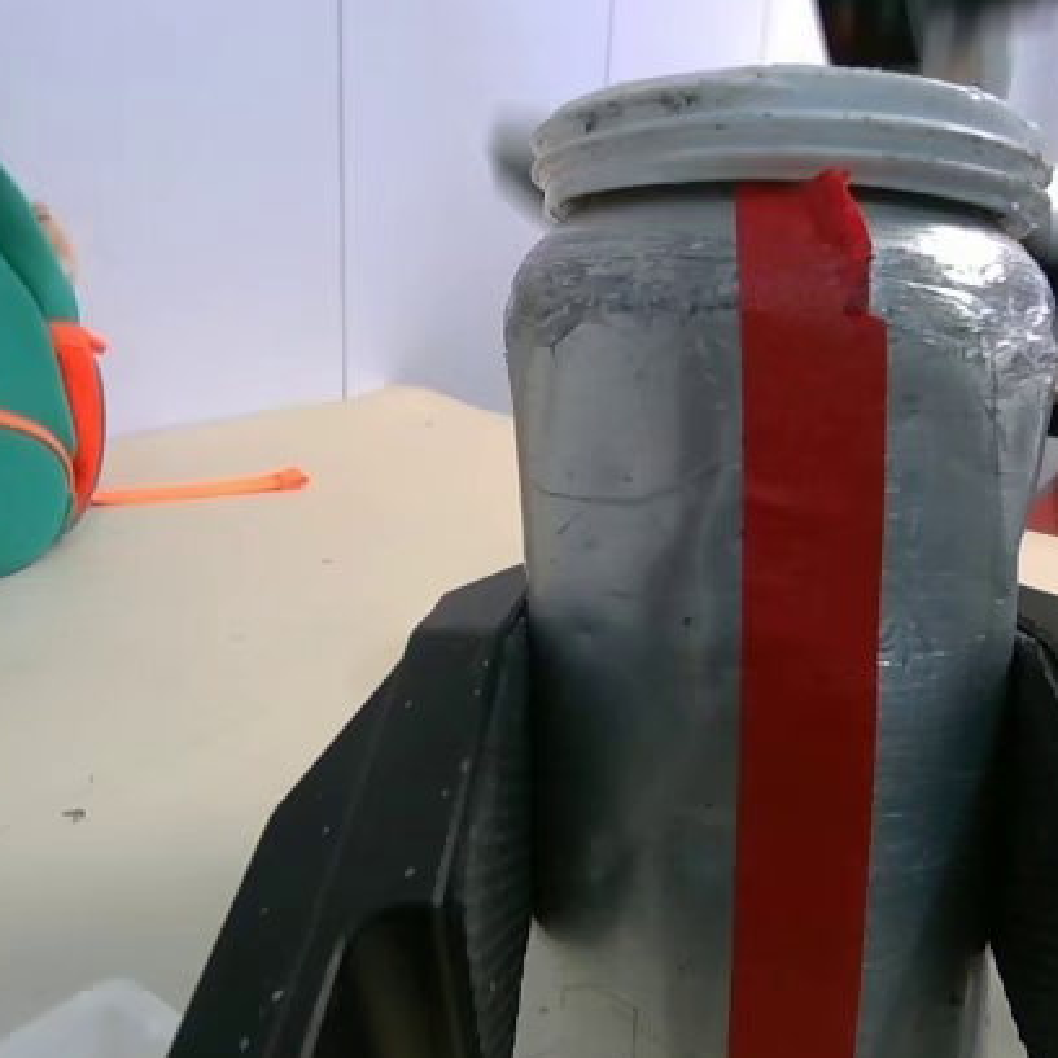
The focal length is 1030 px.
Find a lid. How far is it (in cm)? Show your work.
Position in the image: (929, 138)
Opposite edges: (535, 136), (1040, 153)
Span in pixels = √((1040 - 535)² + (153 - 136)²) = 505 px
True span ≈ 3.8 cm
Depth = focal length · true span / span in pixels = 1030 · 3.8 / 505 = 7.8 cm
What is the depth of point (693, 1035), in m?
0.076
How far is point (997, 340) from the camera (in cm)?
7.1
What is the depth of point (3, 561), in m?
0.484
